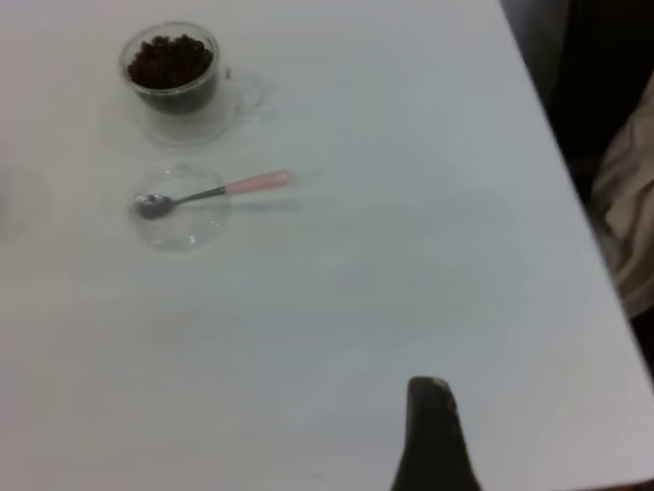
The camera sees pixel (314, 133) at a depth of 58.9 centimetres.
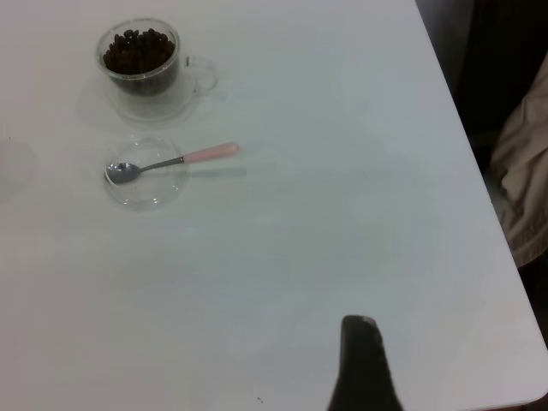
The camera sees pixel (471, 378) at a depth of 44.0 centimetres.
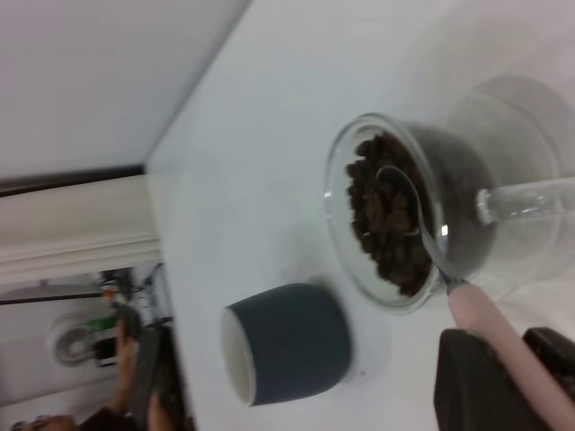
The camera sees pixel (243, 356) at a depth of 44.0 centimetres.
